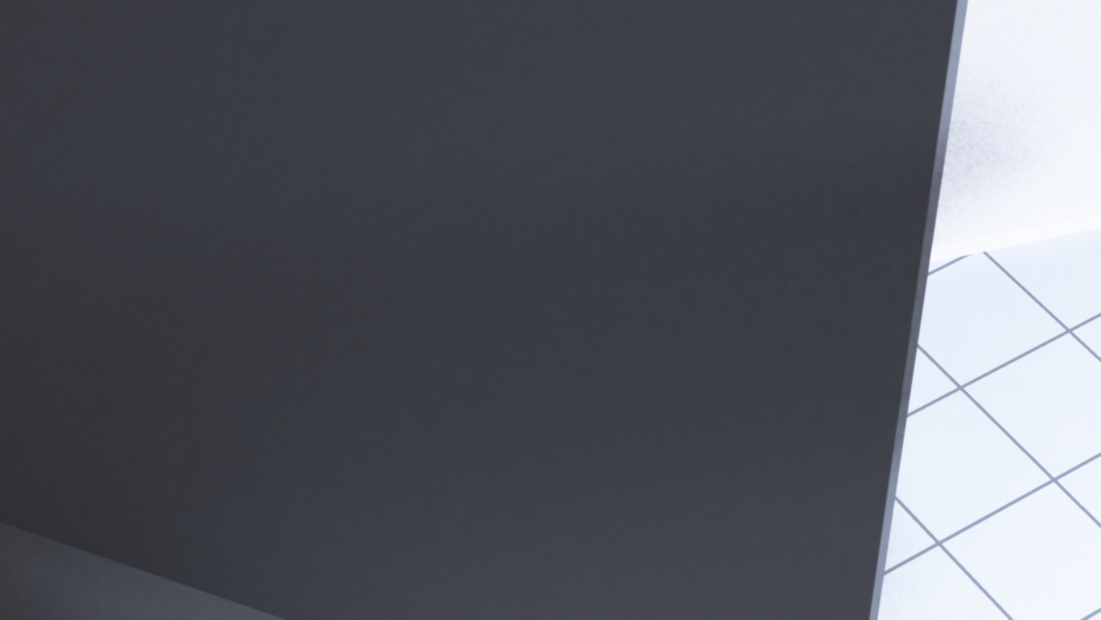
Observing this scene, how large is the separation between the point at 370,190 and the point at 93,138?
56mm

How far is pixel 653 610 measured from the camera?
48.1cm

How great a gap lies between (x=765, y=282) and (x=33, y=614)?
0.305m

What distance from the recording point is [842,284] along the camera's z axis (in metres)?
0.398

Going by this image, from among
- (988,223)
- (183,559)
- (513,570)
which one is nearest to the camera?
(513,570)

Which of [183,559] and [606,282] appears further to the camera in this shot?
[183,559]

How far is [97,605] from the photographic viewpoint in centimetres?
64.5

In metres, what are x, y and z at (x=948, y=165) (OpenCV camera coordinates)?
(0.123, -0.045, 0.762)

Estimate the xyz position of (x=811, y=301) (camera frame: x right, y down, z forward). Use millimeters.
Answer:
(43, -1, 403)

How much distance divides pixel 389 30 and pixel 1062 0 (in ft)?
1.525

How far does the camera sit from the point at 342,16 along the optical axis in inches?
15.75

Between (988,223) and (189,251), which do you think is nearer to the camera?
(189,251)

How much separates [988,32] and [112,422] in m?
0.393

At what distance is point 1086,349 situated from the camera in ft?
2.352

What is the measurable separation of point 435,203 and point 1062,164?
384mm

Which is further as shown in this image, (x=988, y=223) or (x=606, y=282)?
(x=988, y=223)

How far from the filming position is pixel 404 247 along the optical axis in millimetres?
434

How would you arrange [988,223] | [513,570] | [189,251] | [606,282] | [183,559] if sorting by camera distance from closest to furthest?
1. [606,282]
2. [189,251]
3. [513,570]
4. [183,559]
5. [988,223]

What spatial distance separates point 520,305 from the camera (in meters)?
0.433

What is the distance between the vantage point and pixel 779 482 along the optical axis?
439 mm

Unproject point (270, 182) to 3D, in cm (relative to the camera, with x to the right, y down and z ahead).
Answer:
(-5.0, -2.3, 43.6)

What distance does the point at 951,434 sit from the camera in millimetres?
695

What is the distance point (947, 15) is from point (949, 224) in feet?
1.306
